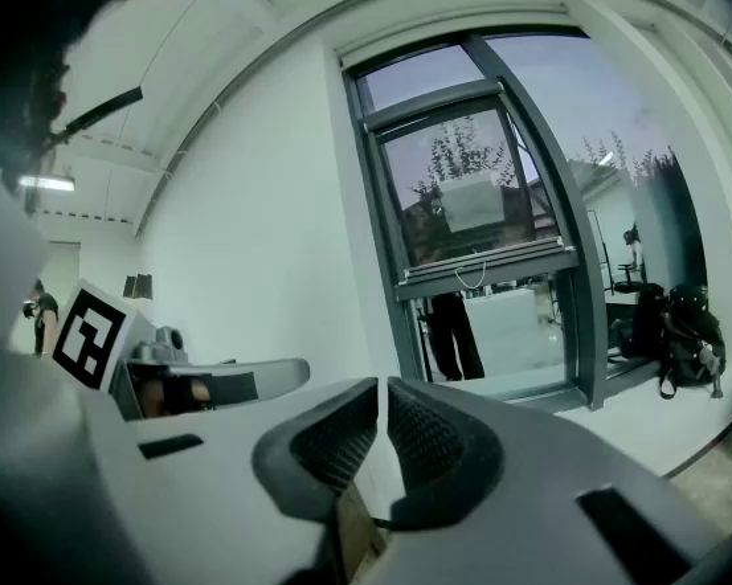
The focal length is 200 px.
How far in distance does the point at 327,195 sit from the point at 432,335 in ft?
2.399

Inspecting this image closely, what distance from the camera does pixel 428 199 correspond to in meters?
0.828

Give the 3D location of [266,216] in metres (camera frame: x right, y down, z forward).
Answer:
(-0.432, -0.322, 0.785)

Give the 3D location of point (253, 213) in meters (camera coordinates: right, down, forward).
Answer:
(-0.528, -0.358, 0.830)

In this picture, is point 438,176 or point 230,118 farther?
point 230,118

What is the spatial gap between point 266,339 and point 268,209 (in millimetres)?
560

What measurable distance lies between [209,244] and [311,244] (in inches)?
33.87

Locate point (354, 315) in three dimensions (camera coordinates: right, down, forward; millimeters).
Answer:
(-38, 73, 627)

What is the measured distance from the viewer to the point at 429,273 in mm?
811

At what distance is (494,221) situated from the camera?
718 mm

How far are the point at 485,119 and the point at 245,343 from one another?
159.4 centimetres

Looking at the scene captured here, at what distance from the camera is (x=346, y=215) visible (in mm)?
649

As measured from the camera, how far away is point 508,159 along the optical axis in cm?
65.5

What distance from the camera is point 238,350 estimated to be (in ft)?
3.087

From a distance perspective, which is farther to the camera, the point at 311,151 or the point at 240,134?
the point at 240,134

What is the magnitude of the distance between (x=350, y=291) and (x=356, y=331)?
0.127 m

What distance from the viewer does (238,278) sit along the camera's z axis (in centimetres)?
89.6

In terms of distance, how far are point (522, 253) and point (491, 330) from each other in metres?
0.365

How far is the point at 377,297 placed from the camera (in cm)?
75.9

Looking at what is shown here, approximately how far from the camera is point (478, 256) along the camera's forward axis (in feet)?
2.383

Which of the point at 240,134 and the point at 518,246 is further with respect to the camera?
the point at 240,134
